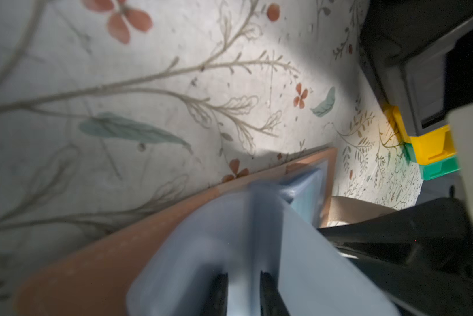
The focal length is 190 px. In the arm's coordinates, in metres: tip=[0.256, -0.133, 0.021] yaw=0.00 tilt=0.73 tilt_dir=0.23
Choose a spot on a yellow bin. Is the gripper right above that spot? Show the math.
Yellow bin: pixel (433, 146)
Spot straight below the gripper: (238, 279)
Gap right in the image ≈ 0.253 m
Gap up in the image ≈ 0.036 m
Image right, in the arm's axes = (cos(yaw), sin(yaw)) = (cos(0.00), sin(0.00)) = (1.000, 0.000)
Image up, in the arm's axes = (-sin(yaw), cos(yaw)) = (0.000, 1.000)
Move = gap right × image right + gap up × image up = 0.253 × (1.000, 0.000) + 0.036 × (0.000, 1.000) = (0.253, 0.036) m
Target = tip + move = (0.256, -0.133) + (0.253, 0.036) = (0.509, -0.097) m
Distance to move = √(0.253² + 0.036²) = 0.256 m
Lined up (within 0.02 m)? 0.256 ≥ 0.02, so no
